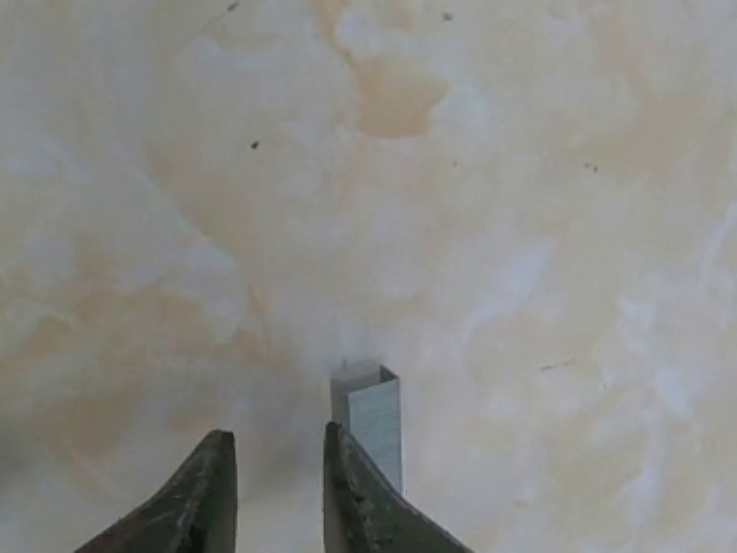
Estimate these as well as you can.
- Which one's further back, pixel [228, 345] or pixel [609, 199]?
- Pixel [609, 199]
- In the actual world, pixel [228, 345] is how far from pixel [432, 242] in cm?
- 4.9 cm
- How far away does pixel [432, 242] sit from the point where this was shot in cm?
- 17.1 cm
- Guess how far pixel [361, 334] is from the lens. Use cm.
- 16.8 cm
